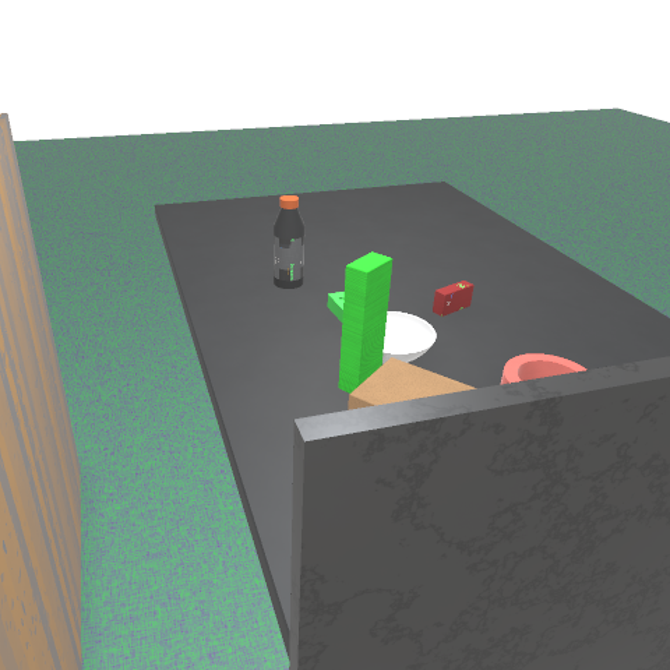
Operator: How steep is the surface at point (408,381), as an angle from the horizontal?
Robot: 0 degrees
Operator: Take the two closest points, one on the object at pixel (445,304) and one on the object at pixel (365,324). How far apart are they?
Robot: 21 cm
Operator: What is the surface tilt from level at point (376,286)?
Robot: 90 degrees
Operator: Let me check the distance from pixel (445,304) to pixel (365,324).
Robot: 27 cm
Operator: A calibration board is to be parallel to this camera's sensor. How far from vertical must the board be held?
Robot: 30 degrees
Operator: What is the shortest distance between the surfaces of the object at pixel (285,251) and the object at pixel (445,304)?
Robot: 22 cm
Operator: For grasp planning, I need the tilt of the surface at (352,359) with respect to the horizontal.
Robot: 89 degrees
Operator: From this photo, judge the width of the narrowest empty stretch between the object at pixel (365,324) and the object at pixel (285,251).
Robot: 26 cm
